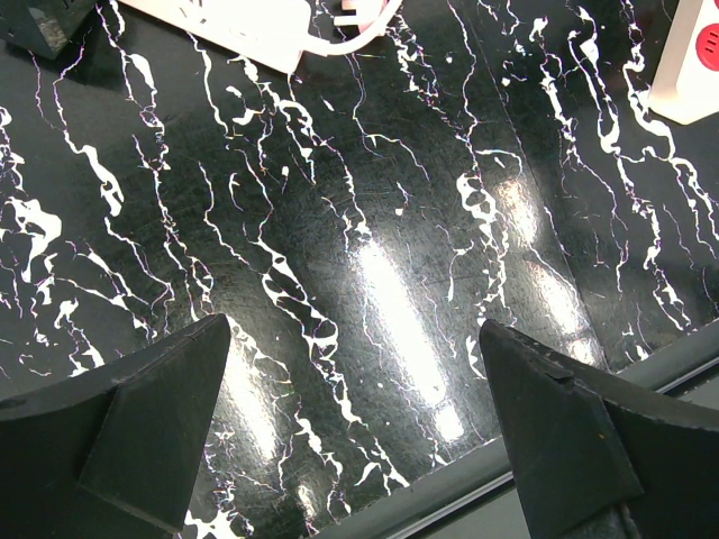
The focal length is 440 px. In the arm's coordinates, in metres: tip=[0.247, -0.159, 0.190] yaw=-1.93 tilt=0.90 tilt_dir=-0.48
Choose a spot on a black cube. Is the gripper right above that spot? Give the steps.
Black cube: pixel (41, 27)
Going straight down, the gripper lands at: (322, 305)
Offset right in the picture ≈ -0.176 m
Offset up in the picture ≈ 0.169 m
Picture right, in the arm's axes = (cos(yaw), sin(yaw)) = (cos(-1.93), sin(-1.93)) = (-0.352, -0.936)
Picture up, in the arm's axes = (-sin(yaw), cos(yaw)) = (0.936, -0.352)
Move = offset right * picture right + offset up * picture up = -0.176 * (-0.352, -0.936) + 0.169 * (0.936, -0.352) = (0.220, 0.105) m
Goal = tip + move = (0.247, -0.159) + (0.220, 0.105) = (0.467, -0.054) m
Distance to move = sqrt(0.220^2 + 0.105^2) = 0.244 m
Lined up (within 0.02 m)? 0.244 >= 0.02, so no
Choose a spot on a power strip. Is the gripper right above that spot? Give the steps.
Power strip: pixel (685, 89)
Going straight down, the gripper lands at: (322, 305)
Offset right in the picture ≈ 0.278 m
Offset up in the picture ≈ 0.171 m
Picture right, in the arm's axes = (cos(yaw), sin(yaw)) = (cos(-1.93), sin(-1.93)) = (-0.352, -0.936)
Picture up, in the arm's axes = (-sin(yaw), cos(yaw)) = (0.936, -0.352)
Move = offset right * picture right + offset up * picture up = 0.278 * (-0.352, -0.936) + 0.171 * (0.936, -0.352) = (0.062, -0.320) m
Goal = tip + move = (0.247, -0.159) + (0.062, -0.320) = (0.309, -0.479) m
Distance to move = sqrt(0.062^2 + (-0.320)^2) = 0.326 m
Lined up (within 0.02 m)? 0.326 >= 0.02, so no
